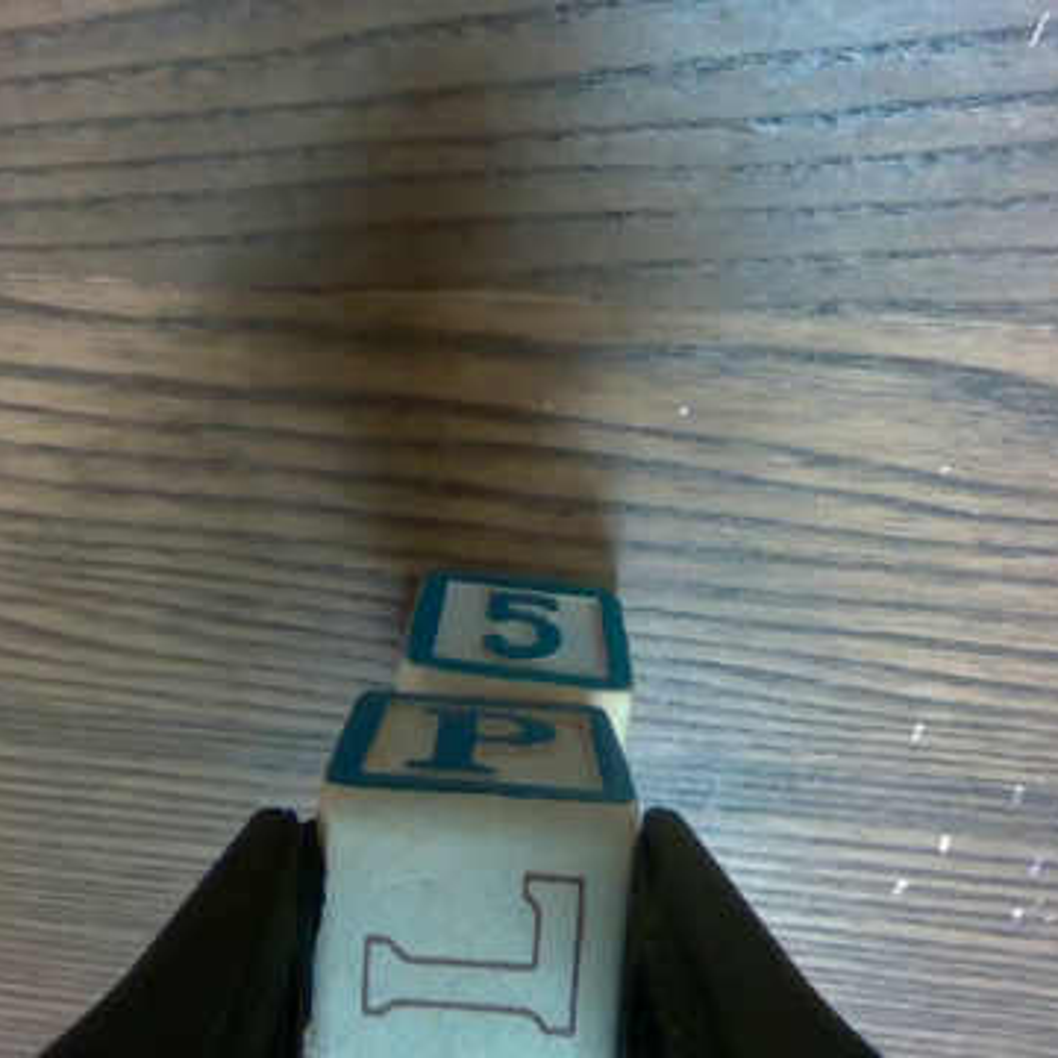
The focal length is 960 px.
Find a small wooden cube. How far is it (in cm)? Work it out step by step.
Pixel: (512, 636)
Edge pixels: (413, 619), (630, 670)
Size in the image = sqrt((630 - 413)^2 + (670 - 619)^2) = 223 px
Actual size: about 2.9 cm
Distance from the camera = focal length * actual size / size in the image = 960 * 2.9 / 223 = 12.5 cm
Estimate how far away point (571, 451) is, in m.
0.138
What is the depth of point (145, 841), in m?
0.173
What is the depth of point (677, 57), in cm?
11.9
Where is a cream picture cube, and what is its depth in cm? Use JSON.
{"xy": [480, 812], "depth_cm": 8.7}
